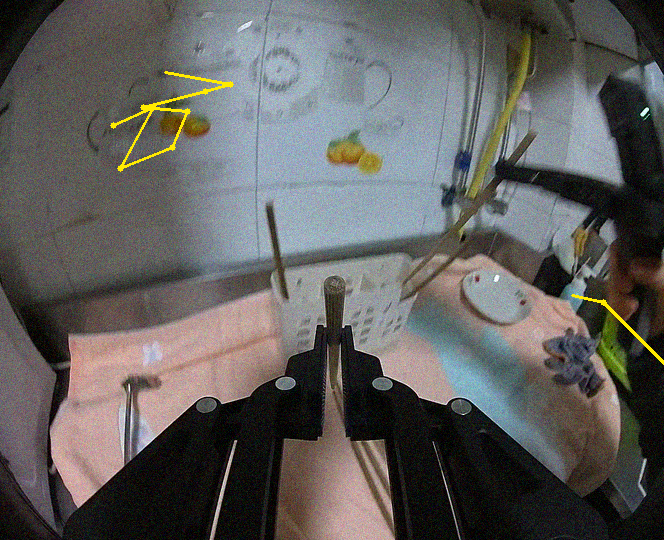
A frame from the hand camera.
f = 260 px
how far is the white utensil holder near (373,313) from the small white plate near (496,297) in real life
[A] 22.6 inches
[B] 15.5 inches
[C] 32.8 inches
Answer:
[B]
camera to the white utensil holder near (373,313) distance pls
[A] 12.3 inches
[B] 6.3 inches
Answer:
[A]
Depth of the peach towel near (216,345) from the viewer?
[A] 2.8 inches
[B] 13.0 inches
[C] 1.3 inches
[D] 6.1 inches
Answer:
[B]
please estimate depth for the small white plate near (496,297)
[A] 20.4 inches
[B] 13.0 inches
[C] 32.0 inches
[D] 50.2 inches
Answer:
[A]
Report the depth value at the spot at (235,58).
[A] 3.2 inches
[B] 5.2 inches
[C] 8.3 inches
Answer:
[C]
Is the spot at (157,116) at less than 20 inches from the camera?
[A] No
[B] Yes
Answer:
[B]
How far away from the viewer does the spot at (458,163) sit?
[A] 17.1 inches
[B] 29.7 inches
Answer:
[A]
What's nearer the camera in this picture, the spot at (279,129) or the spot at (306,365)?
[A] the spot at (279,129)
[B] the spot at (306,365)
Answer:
[B]
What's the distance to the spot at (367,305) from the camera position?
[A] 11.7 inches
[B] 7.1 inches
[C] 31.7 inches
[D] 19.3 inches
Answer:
[A]
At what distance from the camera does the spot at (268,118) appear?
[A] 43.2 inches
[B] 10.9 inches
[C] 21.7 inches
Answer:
[B]
